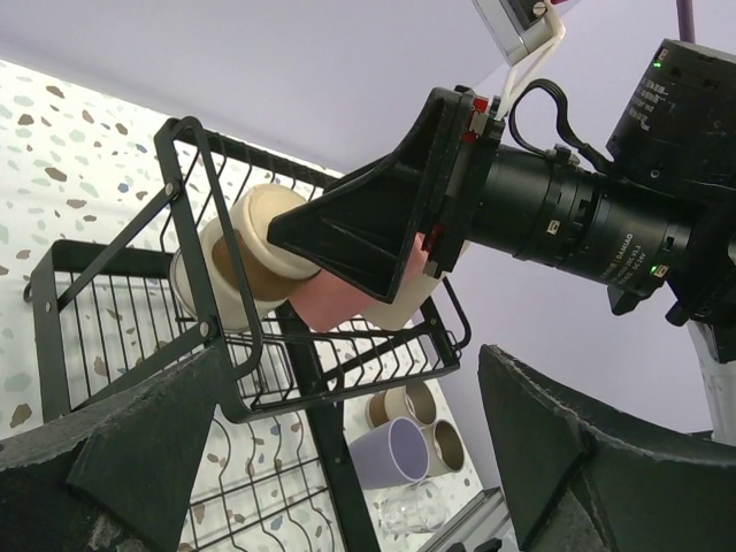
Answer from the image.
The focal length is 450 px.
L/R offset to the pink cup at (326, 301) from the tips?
left by 2.9 centimetres

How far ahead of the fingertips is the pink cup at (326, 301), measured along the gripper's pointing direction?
13.6 centimetres

